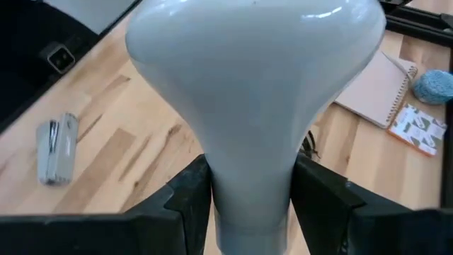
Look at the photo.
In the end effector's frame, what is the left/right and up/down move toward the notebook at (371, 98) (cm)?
Right: 27.8 centimeters, down: 4.7 centimeters.
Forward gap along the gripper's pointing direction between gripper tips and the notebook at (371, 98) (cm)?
Roughly 34.8 centimeters.
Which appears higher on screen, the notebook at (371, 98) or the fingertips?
The notebook at (371, 98).
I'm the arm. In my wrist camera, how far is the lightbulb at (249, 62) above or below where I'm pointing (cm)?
Up: 5.1 centimeters.
